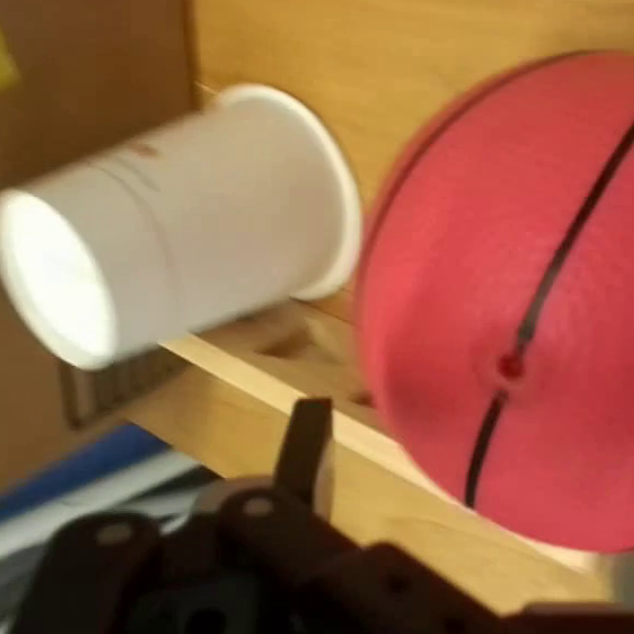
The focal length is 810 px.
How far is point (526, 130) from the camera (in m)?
0.156
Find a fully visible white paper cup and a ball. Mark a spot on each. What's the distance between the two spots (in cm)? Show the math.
Fully visible white paper cup: pixel (197, 224), depth ≈ 27.1 cm
Ball: pixel (611, 281), depth ≈ 14.5 cm
Gap in the image plane ≈ 10.9 cm
Depth gap = 27.1 - 14.5 = 12.6 cm
Straight-line distance = √(gap in the image plane² + depth gap²) = √(10.9² + 12.6²) = 16.7 cm
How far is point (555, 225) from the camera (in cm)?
14.7
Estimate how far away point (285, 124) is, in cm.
30.6
